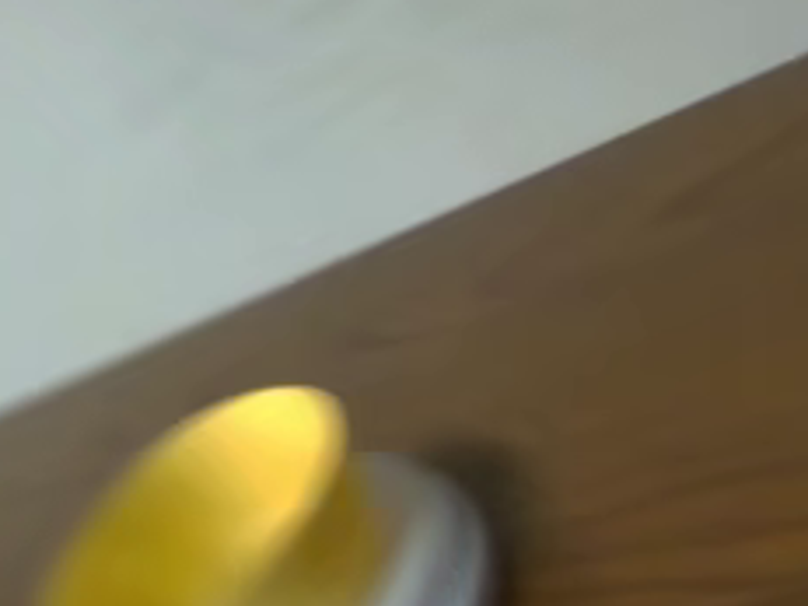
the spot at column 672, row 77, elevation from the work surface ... 0.8 in
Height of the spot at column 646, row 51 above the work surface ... 1.6 in
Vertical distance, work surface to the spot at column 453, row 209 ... 0.0 in
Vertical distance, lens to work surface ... 9.7 in
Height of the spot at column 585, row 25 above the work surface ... 2.7 in
